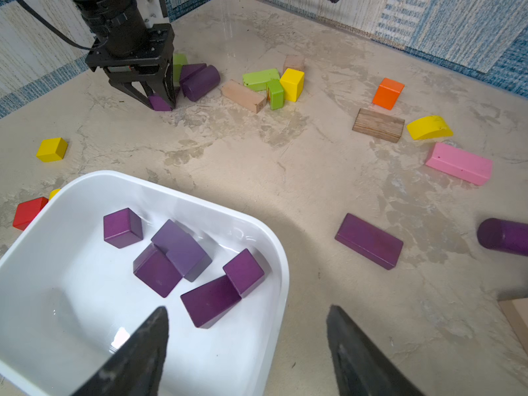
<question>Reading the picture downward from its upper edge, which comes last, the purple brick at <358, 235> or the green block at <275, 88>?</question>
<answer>the purple brick</answer>
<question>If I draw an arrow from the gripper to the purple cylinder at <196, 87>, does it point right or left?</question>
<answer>left</answer>
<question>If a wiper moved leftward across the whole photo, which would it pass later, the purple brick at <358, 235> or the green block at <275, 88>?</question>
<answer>the green block</answer>
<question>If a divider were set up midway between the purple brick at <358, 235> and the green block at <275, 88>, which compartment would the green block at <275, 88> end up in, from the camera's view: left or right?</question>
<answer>left</answer>
